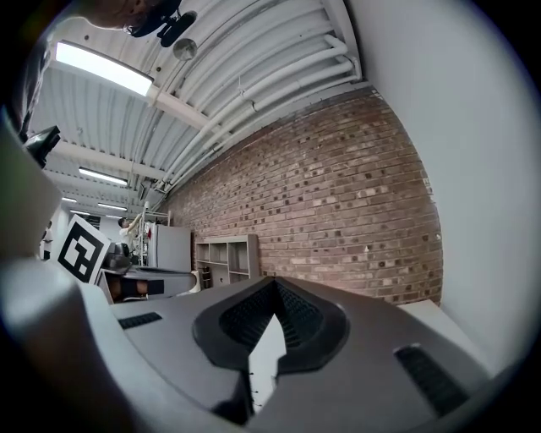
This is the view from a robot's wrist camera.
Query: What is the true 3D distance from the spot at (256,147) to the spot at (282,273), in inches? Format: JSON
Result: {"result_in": 50.8}
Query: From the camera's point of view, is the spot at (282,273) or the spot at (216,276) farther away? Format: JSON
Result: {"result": "spot at (216,276)"}
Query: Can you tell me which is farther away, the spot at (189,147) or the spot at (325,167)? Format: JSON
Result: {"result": "spot at (189,147)"}
